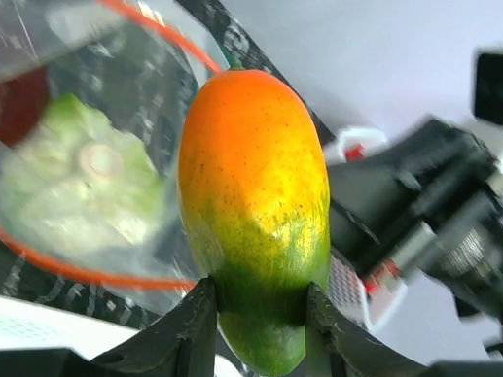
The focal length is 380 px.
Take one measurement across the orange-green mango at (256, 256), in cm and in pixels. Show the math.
True size ≈ 11.6 cm
Edge pixels: (248, 70), (262, 375)
Size in pixels = √((262 - 248)² + (375 - 70)²) = 305 px
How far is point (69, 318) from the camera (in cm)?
24.7
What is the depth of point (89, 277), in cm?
34.7
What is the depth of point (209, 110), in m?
0.122
